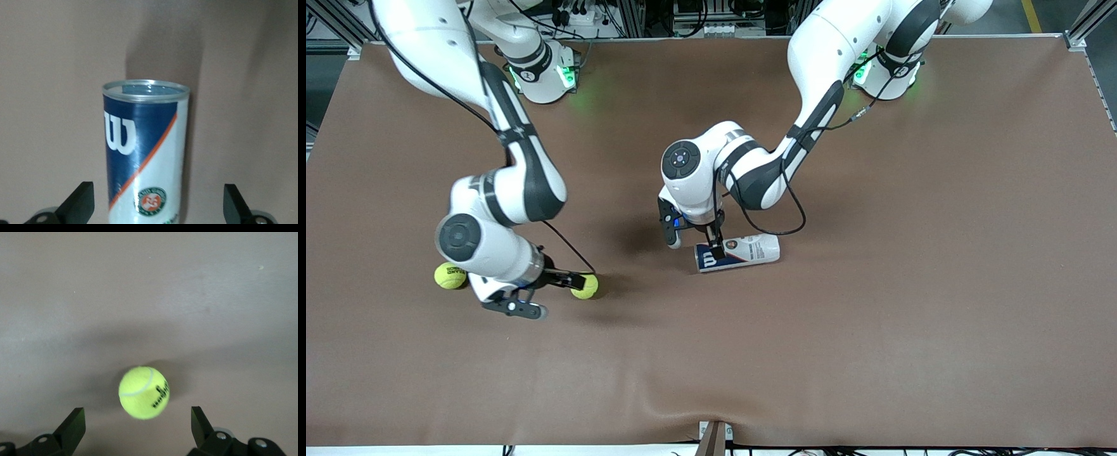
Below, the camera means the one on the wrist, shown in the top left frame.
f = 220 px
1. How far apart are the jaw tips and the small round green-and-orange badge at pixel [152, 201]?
2.7 centimetres.
